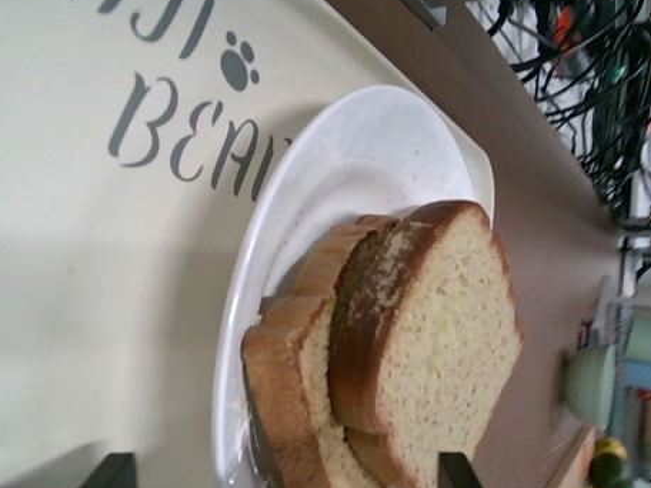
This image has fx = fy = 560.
I'd like the distance from the camera to point 87,451. (Unit: centimeters)
The z-distance from the camera to point 87,451 is 15.3 cm.
So how far away from us is the white plate located at 347,160 in this picture, in centimeters?
Along the camera's viewing axis, the white plate located at 347,160 is 23.0 cm out.
